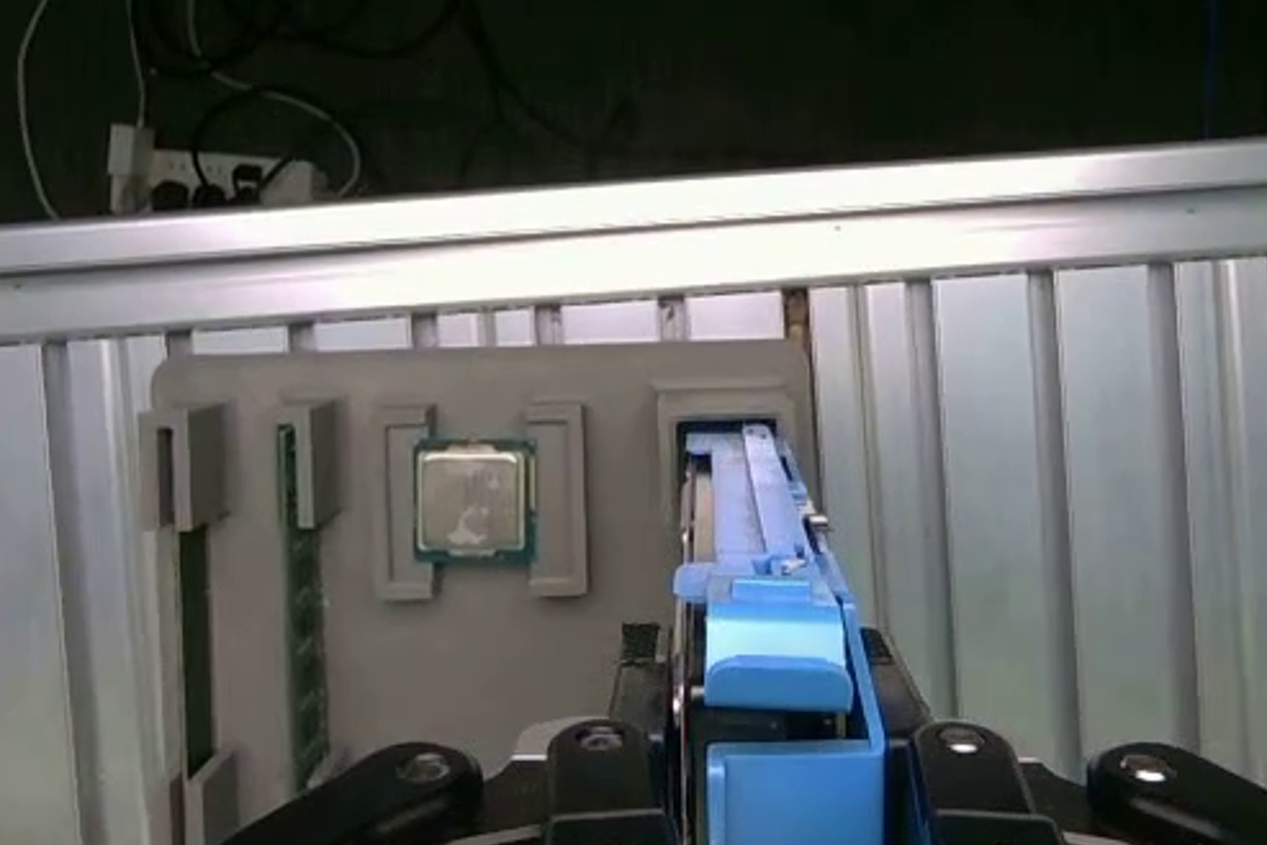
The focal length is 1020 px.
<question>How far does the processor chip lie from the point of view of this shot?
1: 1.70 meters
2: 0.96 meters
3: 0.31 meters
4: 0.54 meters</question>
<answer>3</answer>
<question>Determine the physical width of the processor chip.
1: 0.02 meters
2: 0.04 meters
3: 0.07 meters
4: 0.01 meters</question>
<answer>2</answer>
